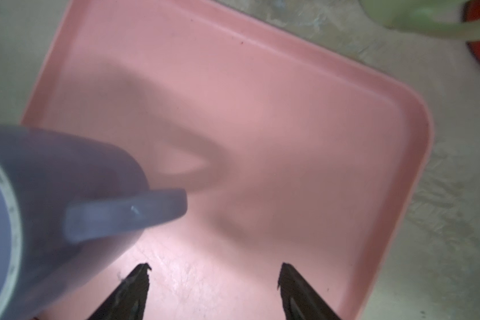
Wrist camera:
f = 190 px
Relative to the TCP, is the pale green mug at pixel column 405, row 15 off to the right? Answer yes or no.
yes
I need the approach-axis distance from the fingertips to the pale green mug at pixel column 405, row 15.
8.8cm
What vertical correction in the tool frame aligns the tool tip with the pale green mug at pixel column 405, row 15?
up 11.4cm
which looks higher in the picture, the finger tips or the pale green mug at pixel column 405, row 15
the pale green mug at pixel column 405, row 15
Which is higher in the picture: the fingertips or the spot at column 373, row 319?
the fingertips
